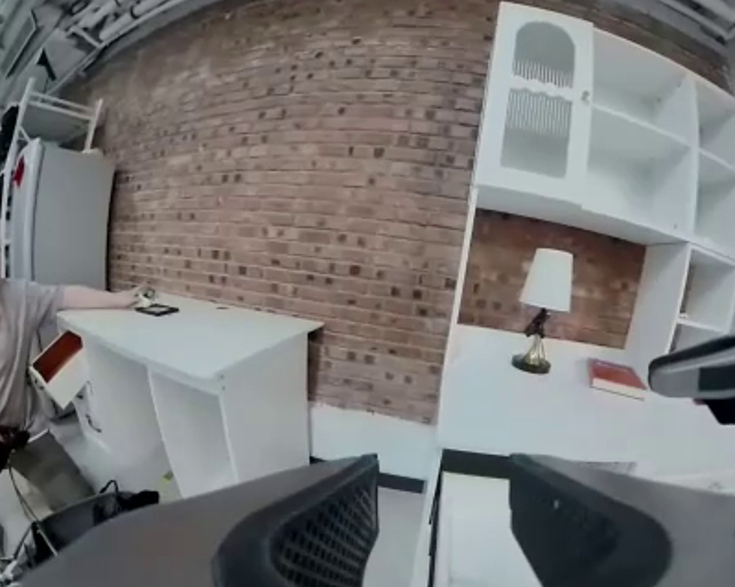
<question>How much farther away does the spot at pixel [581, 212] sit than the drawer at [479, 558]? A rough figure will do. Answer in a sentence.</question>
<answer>From the camera, the spot at pixel [581, 212] is more distant than the drawer at [479, 558] by 31 centimeters.</answer>
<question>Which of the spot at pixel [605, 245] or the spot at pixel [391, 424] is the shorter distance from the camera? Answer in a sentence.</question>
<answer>From the camera's viewpoint, the closer of the spot at pixel [605, 245] and the spot at pixel [391, 424] is the spot at pixel [605, 245].</answer>
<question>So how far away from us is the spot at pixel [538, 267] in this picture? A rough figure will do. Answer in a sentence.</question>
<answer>Along the camera's viewing axis, the spot at pixel [538, 267] is 70 centimeters out.</answer>
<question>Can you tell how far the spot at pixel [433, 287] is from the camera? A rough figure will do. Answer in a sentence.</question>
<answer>The range from the camera to the spot at pixel [433, 287] is 104 centimeters.</answer>
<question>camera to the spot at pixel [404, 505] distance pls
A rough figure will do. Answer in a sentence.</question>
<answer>Seen from the camera, the spot at pixel [404, 505] lies at a depth of 106 centimeters.</answer>
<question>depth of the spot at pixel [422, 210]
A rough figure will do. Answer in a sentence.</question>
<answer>The spot at pixel [422, 210] has a depth from the camera of 103 centimeters.</answer>
